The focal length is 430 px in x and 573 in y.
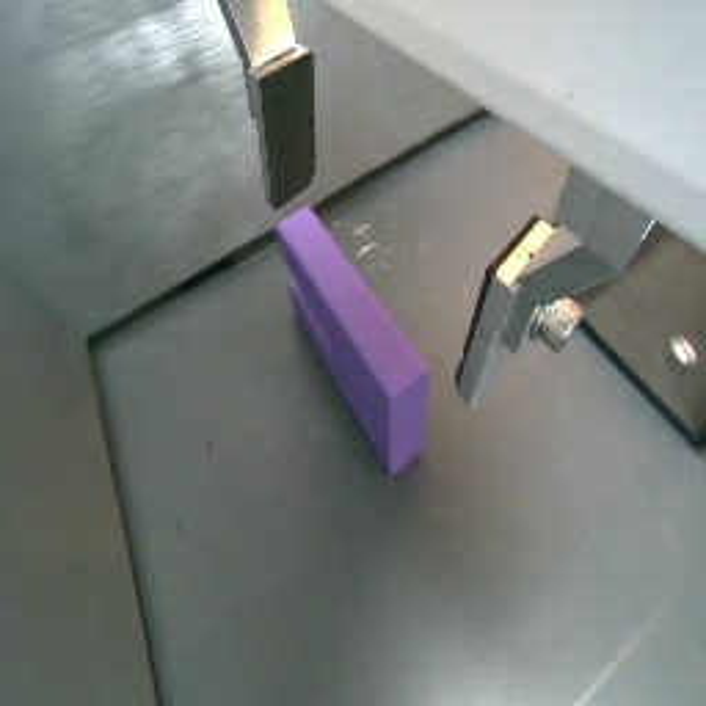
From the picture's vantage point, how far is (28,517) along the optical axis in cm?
17.7

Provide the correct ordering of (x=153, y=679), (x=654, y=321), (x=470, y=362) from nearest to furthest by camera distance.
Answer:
1. (x=470, y=362)
2. (x=153, y=679)
3. (x=654, y=321)

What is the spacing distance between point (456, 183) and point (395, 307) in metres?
0.099

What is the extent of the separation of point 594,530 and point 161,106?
0.295 m

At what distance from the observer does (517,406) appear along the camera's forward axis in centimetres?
22.4

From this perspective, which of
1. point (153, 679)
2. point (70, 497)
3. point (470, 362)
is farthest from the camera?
point (70, 497)

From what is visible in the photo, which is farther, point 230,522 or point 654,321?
point 654,321

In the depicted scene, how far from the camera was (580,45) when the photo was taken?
0.060m

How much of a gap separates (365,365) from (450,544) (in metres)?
0.074

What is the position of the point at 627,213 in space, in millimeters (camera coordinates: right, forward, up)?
(53, 80, 20)

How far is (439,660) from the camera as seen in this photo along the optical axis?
0.174 m

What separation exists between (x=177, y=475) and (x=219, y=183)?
0.465 feet

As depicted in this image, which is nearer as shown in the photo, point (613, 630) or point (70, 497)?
point (613, 630)

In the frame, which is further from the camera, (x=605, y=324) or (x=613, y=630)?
(x=605, y=324)

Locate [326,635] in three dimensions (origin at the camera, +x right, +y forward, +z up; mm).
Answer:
(-8, 182, -89)

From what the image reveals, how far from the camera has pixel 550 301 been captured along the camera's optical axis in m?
0.097

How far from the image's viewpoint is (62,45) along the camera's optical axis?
0.249 meters

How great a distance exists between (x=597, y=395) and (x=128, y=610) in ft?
0.774

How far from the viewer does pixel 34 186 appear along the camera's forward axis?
0.248 meters

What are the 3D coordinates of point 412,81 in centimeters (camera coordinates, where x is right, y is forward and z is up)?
(4.9, 31.4, 15.1)

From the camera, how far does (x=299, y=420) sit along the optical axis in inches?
9.09

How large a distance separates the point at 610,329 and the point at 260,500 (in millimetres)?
198

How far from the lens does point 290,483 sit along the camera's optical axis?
215 mm
